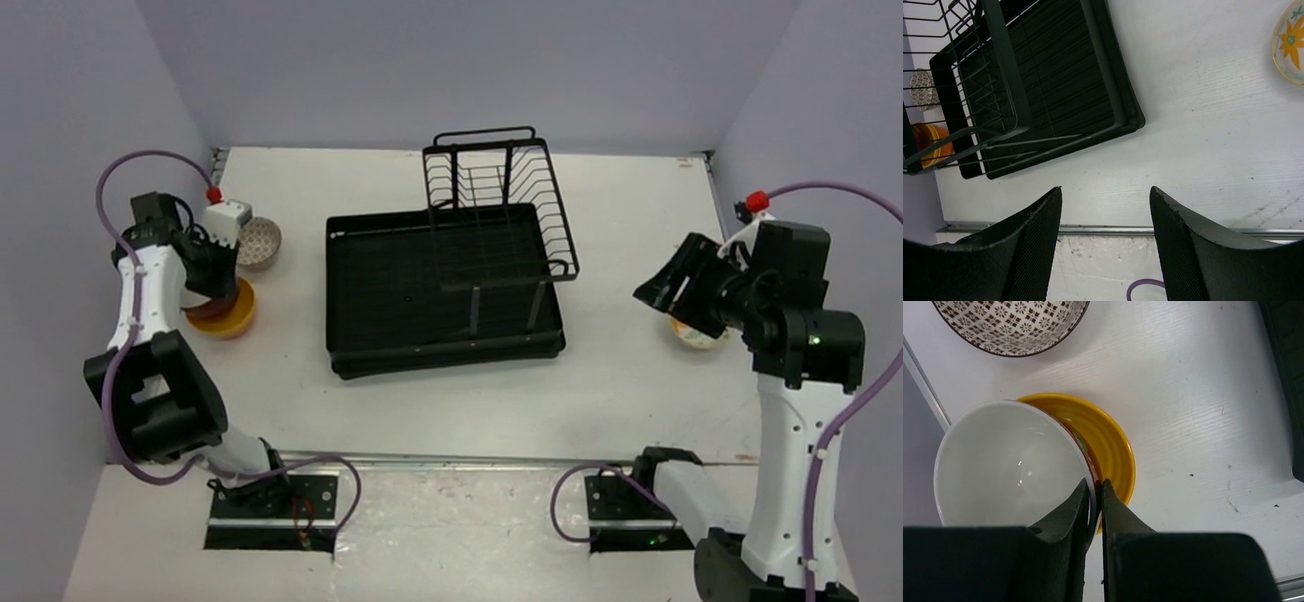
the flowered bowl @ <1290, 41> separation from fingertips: 13 inches
